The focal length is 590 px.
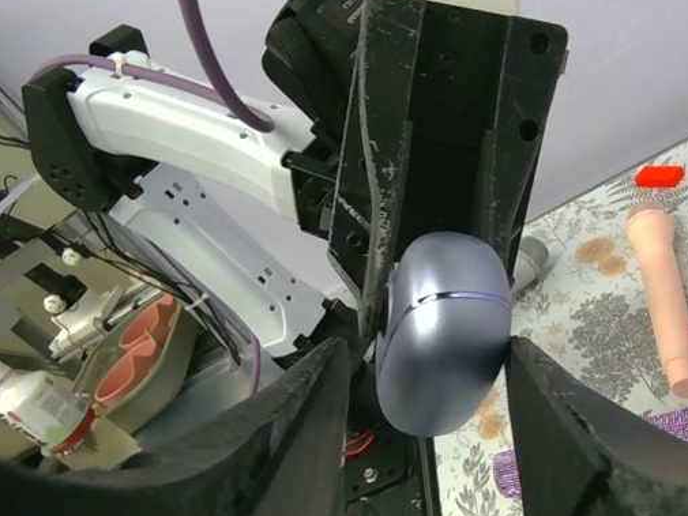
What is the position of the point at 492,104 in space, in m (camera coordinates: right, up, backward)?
(0.053, 0.055, -0.206)

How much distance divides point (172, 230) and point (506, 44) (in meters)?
0.373

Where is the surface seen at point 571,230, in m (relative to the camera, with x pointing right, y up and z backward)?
(0.278, 0.033, -0.689)

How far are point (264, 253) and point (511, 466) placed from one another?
0.923 ft

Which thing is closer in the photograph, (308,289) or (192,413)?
(308,289)

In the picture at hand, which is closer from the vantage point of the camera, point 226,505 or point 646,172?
point 226,505

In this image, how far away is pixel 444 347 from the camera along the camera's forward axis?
5.12 inches

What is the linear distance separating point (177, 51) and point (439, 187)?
0.611 metres

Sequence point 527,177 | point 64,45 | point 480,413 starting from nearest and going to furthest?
point 527,177
point 480,413
point 64,45

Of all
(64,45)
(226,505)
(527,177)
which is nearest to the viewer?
(226,505)

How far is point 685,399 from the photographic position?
0.432 metres

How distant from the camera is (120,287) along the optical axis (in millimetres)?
1477

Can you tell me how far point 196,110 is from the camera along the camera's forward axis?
40.8cm

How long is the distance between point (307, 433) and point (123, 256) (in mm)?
839

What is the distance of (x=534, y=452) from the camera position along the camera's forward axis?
0.104 metres

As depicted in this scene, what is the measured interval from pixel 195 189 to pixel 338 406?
1.388ft

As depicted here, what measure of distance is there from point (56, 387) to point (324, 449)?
2.663ft

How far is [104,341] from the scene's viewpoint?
1.202 meters

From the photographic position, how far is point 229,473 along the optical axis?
69mm

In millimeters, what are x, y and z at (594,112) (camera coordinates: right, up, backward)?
(341, 199, -768)

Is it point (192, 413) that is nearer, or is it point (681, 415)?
point (681, 415)

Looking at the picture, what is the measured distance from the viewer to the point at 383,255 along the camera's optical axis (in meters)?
0.173

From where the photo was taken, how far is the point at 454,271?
13.5 centimetres
